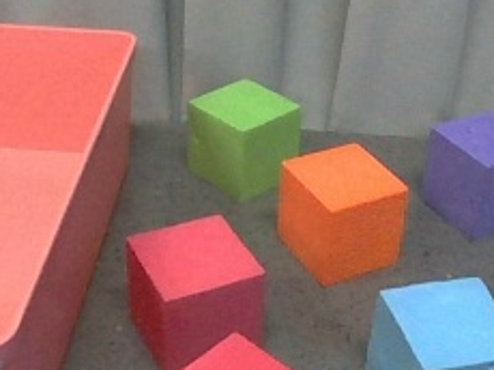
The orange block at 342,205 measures 89 millimeters across.
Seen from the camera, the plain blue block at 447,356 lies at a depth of 421 millimeters.
